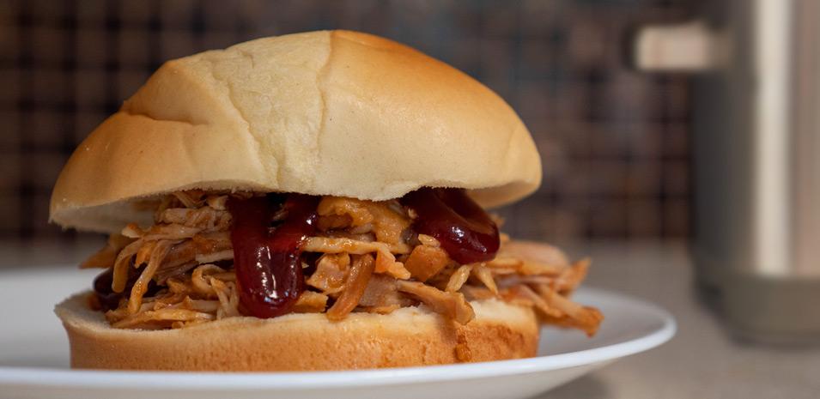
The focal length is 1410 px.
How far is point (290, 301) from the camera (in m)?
0.31
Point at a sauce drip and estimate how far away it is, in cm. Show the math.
Pixel: (270, 250)
Edge pixels: (264, 317), (276, 196)
Apparent size = √((276 − 264)² + (317 − 196)²) = 122 px
Physical size ≈ 2.8 cm
Distance = focal length × physical size / apparent size = 1410 × 2.8 / 122 = 32.4 cm
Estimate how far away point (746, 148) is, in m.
0.43
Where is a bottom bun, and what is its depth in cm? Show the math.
Pixel: (302, 341)
Edge pixels: (72, 344), (536, 337)
Apparent size = √((536 − 72)² + (344 − 337)²) = 464 px
Physical size ≈ 10.5 cm
Distance = focal length × physical size / apparent size = 1410 × 10.5 / 464 = 31.9 cm
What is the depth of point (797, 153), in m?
0.42
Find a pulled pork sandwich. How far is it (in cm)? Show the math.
Pixel: (308, 215)
Edge pixels: (51, 211), (587, 262)
Apparent size = √((587 − 51)² + (262 − 211)²) = 538 px
Physical size ≈ 12.4 cm
Distance = focal length × physical size / apparent size = 1410 × 12.4 / 538 = 32.5 cm
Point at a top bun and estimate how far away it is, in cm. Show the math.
Pixel: (298, 130)
Edge pixels: (75, 151), (514, 113)
Apparent size = √((514 − 75)² + (151 − 113)²) = 441 px
Physical size ≈ 10.0 cm
Distance = focal length × physical size / apparent size = 1410 × 10.0 / 441 = 32.0 cm
